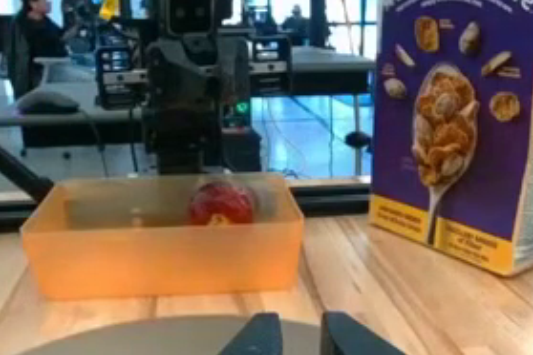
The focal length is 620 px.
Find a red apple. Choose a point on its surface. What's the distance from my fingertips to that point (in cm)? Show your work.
Where the fingertips would meet: at (308, 333), depth ≈ 10.9 cm
Red apple: at (222, 203), depth ≈ 64.3 cm
Ahead = object depth - fingertip depth = 64.3 - 10.9 = 53.4 cm
Right of the fingertips ≈ -3.8 cm
Down from the fingertips ≈ -4.5 cm
Distance = √(ahead² + right² + down²) = √(53.4² + (-3.8)² + (-4.5)²) = 53.7 cm
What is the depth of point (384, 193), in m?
0.716
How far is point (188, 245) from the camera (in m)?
0.549
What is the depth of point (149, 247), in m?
0.548
